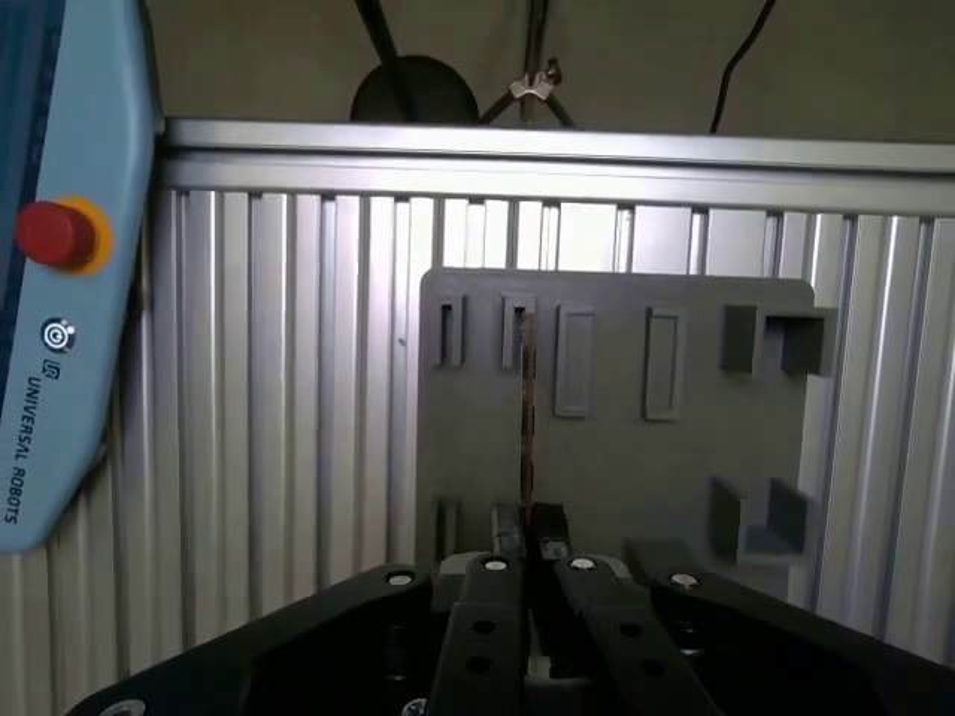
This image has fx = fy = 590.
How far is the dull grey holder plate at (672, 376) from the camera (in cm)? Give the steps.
True size: about 20.5 cm
Edge pixels: (420, 405), (801, 438)
Size in pixels = sqrt((801 - 420)^2 + (438 - 405)^2) = 382 px
Depth = focal length * true size / size in pixels = 590 * 20.5 / 382 = 31.7 cm
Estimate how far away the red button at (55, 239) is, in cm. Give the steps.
True size: about 2.8 cm
Edge pixels: (55, 203), (55, 266)
Size in pixels = 266 - 203 = 63 px
Depth = focal length * true size / size in pixels = 590 * 2.8 / 63 = 26.2 cm
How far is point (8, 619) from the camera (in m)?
0.34
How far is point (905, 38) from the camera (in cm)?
111.8
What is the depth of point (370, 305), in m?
0.32
